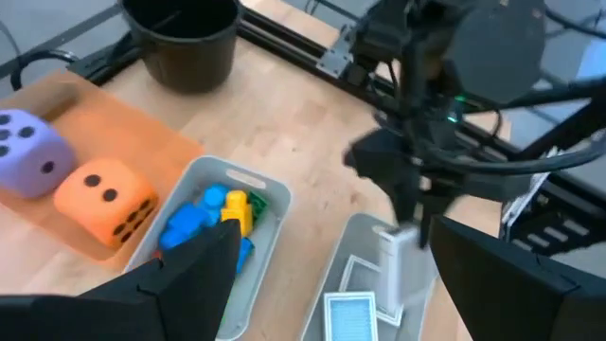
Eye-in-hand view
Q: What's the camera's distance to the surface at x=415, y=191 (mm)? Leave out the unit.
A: 285
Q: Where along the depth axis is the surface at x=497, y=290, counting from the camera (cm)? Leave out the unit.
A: 7.3
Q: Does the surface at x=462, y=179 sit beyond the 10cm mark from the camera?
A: Yes.
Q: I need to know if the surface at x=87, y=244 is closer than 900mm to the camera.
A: Yes.
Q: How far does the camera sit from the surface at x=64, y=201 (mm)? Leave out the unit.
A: 330
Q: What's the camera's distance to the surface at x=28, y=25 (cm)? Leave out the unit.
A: 153.9
